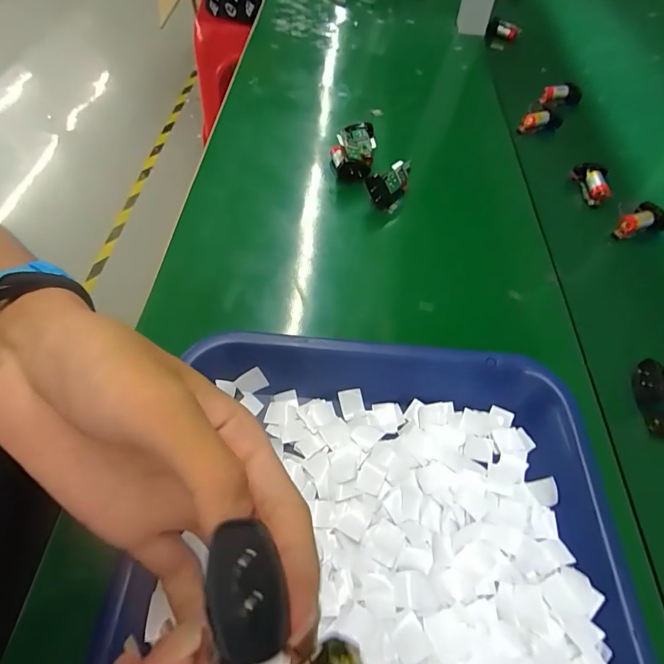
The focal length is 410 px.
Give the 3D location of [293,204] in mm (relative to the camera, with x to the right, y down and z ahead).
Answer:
(-36, -119, 388)

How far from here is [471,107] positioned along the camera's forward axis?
0.55 metres

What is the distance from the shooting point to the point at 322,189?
41.4cm

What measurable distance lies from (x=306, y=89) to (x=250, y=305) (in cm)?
33.7

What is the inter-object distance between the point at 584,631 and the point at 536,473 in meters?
0.08

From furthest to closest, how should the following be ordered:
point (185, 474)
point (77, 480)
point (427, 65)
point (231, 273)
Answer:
point (427, 65)
point (231, 273)
point (77, 480)
point (185, 474)

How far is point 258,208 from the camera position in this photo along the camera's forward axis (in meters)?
0.38

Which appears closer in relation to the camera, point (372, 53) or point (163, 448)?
point (163, 448)

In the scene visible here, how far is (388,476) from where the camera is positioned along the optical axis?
24.7cm

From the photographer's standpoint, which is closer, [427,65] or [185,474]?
[185,474]

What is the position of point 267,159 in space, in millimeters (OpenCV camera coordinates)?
(-68, -181, 434)

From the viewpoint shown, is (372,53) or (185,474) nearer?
(185,474)

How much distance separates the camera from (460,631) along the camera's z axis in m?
0.20

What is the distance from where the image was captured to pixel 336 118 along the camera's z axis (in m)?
0.49

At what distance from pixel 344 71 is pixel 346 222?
269 millimetres

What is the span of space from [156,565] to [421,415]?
174 millimetres

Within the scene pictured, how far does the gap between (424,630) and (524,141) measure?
52.7 cm

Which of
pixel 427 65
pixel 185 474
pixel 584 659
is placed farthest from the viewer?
pixel 427 65

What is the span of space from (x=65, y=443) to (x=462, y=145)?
55.3 cm

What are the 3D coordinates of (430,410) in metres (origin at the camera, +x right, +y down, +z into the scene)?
(0.066, 0.052, 0.277)

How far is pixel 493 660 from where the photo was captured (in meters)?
0.19

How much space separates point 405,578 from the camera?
209 millimetres

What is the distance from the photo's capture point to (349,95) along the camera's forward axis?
1.699ft
